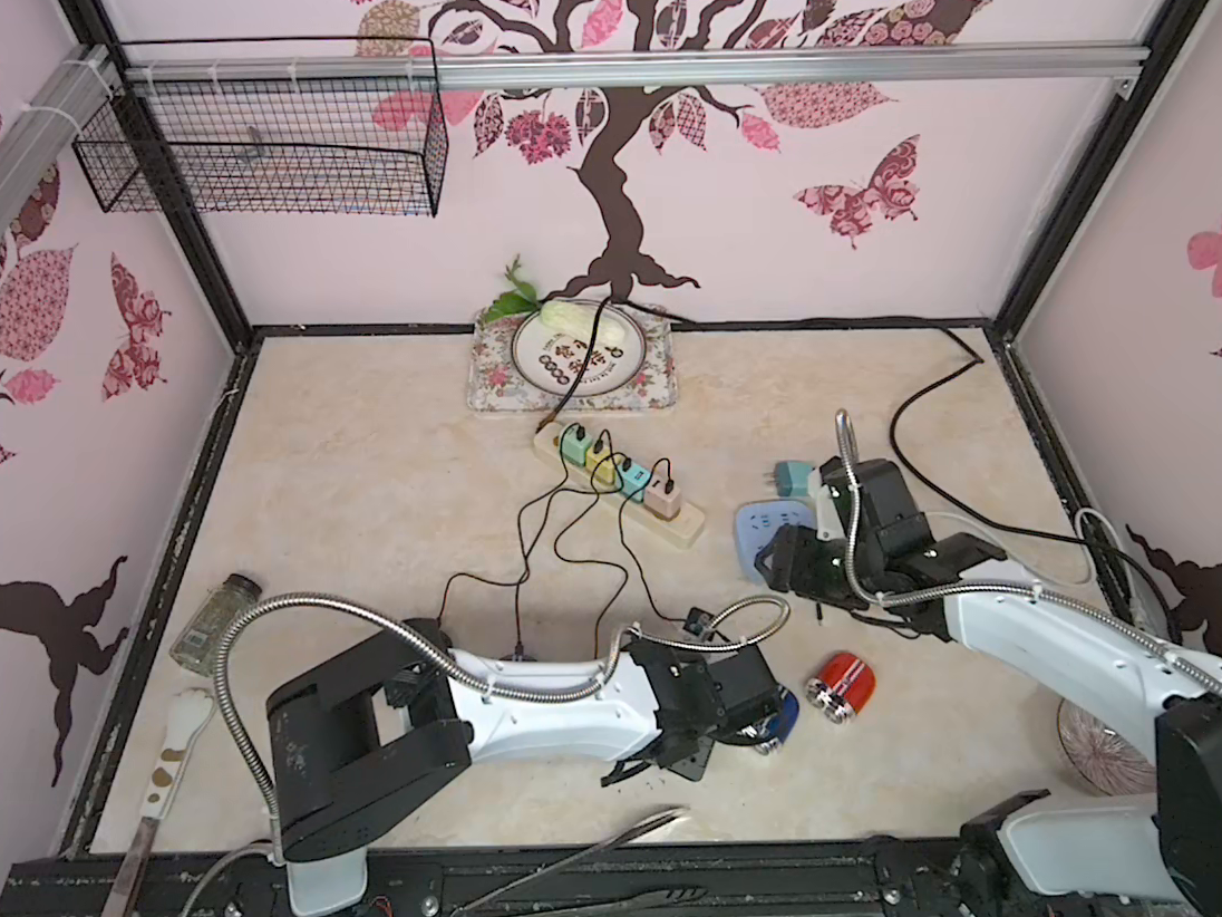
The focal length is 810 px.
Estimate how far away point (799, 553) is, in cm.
79.5
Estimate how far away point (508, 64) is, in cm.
95.0
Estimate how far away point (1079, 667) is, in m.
0.517
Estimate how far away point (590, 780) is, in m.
0.828
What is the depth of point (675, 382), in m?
1.155
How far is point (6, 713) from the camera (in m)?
0.619
